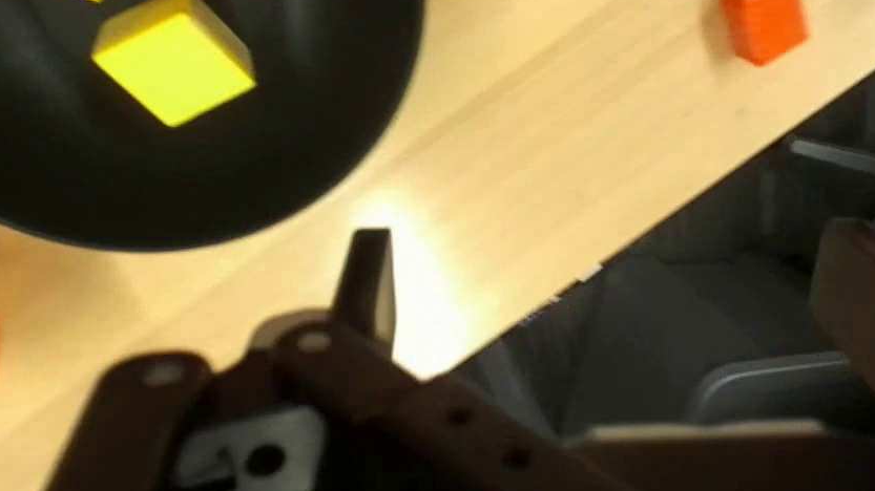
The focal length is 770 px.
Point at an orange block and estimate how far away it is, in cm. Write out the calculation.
Pixel: (764, 4)
Edge pixels: (728, 23), (802, 4)
Span in pixels = √((802 − 728)² + (23 − 4)²) = 76 px
Physical span ≈ 3.4 cm
Depth = focal length × physical span ÷ span in pixels = 770 × 3.4 ÷ 76 = 34.4 cm
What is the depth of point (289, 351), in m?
0.11
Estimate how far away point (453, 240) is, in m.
0.39
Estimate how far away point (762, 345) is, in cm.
104.4
